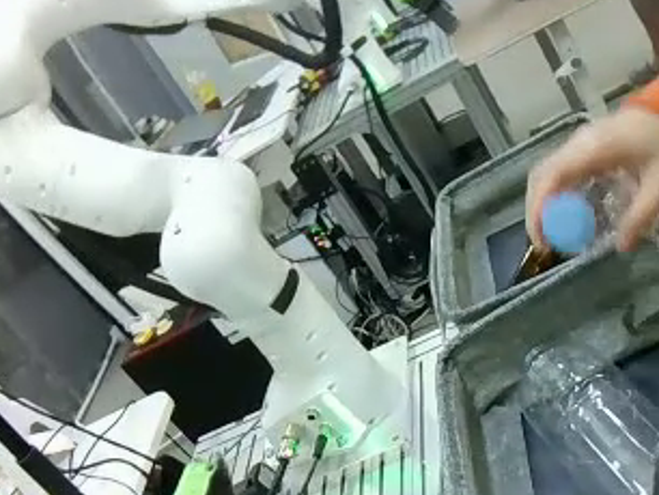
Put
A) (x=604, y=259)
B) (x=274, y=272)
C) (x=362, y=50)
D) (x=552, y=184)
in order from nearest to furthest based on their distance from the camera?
(x=552, y=184)
(x=604, y=259)
(x=274, y=272)
(x=362, y=50)

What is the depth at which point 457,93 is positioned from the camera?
2393 millimetres

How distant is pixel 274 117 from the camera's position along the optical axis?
2365mm

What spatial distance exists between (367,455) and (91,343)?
3594mm

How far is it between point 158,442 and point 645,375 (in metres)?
0.752

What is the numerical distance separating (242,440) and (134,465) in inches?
6.78

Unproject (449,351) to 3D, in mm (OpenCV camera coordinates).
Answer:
(102, 90, 664)

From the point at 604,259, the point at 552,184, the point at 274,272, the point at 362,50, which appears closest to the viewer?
the point at 552,184

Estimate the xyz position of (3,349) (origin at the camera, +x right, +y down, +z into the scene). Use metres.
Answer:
(-1.711, 0.515, 3.833)

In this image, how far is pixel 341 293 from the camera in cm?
250.0

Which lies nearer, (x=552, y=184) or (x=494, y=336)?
(x=552, y=184)

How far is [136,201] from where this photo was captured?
85.6 centimetres

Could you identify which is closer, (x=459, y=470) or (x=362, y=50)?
(x=459, y=470)

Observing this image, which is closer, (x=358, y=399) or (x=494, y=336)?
(x=494, y=336)

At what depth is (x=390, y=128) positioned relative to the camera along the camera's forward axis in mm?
2314

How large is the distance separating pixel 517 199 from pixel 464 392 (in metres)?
0.373

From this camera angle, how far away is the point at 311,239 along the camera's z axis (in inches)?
95.41

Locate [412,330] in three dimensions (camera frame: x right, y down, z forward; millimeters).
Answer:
(245, 246, 2312)

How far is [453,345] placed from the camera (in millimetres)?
664

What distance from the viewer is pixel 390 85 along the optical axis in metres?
2.224

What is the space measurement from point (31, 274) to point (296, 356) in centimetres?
351.7

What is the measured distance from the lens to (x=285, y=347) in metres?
0.983

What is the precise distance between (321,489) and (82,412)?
334.8 cm
